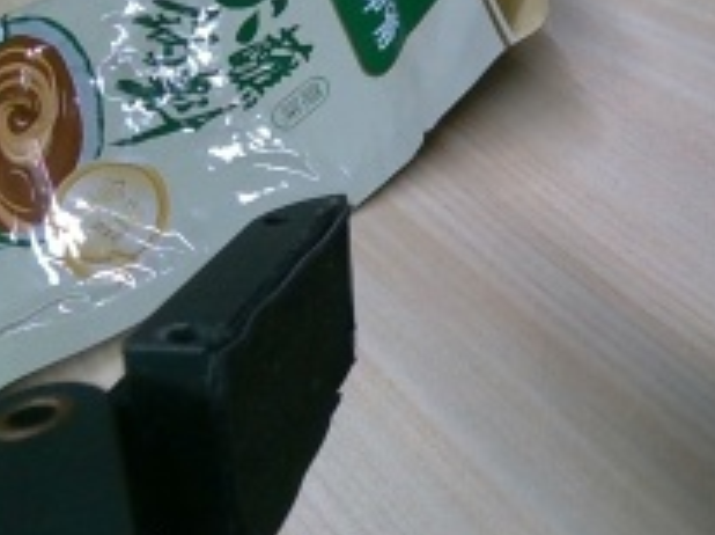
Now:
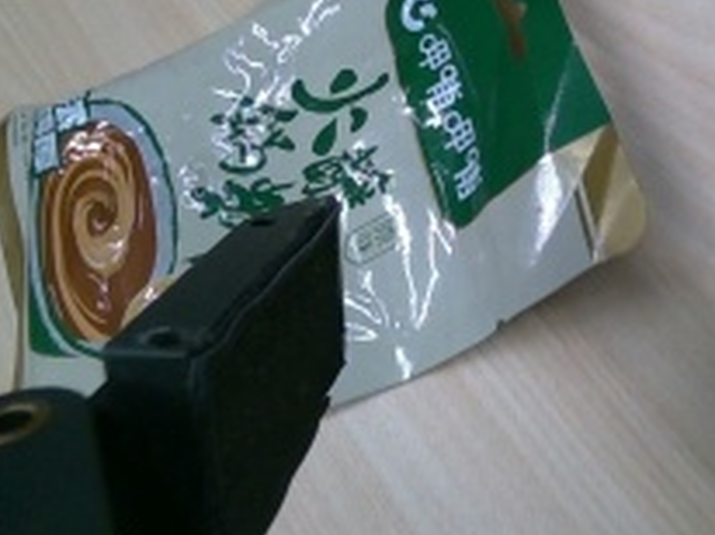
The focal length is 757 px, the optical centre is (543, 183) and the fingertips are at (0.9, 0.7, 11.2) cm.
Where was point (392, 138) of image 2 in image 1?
[313, 15]
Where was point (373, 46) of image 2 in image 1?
out of view
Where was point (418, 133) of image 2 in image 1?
[336, 5]
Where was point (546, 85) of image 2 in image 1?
out of view
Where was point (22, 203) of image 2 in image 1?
out of view
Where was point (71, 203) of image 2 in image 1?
out of view
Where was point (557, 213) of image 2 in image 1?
[468, 23]
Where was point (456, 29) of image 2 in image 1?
out of view
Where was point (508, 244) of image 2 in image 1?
[425, 66]
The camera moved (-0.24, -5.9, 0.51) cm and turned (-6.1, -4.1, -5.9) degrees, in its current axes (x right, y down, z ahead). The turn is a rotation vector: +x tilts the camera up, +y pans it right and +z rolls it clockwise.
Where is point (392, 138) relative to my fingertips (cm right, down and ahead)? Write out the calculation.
Match in image 1: (313, 15)
Lens distortion: small
Without the rotation = (313, 15) rotated by (6.1, 4.1, 5.9) degrees = (387, -88)
Shift in y = -88 - 138 = -226 px
Pixels from centre = -88 - 183 = -271 px
Depth = (focal length * move down - pixels from centre * move ahead) / shift = (757 * (-5.9) - (-271) * 0.51) / (-226) = (-4466.3 - (-138.21)) / (-226) = -4328.09 / (-226) = 19.2 cm
Right of the camera = (x - centre x) * depth / focal length = (392 - 543) * 19.2 / 757 = -3.8 cm
Down from the camera = (y - centre y) * depth / focal length = (138 - 183) * 19.2 / 757 = -1.1 cm
Offset = (right, down, depth) - fingertips = (-3.8, -1.1, 19.2) - (0.9, 0.7, 11.2) = (-4.7, -1.8, 8.0) cm
Is that point where the fingertips would close? no
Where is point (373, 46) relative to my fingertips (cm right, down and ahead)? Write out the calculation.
Match in image 1: out of view, so can't triangulate
Depth by eye ≈ 20.2 cm
Right of the camera = (x - centre x) * depth / focal length = (373 - 543) * 20.2 / 757 = -4.5 cm
Down from the camera = (y - centre y) * depth / focal length = (46 - 183) * 20.2 / 757 = -3.7 cm
Offset = (right, down, depth) - fingertips = (-4.5, -3.7, 20.2) - (0.9, 0.7, 11.2) = (-5.4, -4.4, 9.0) cm
Is that point where the fingertips would close? no
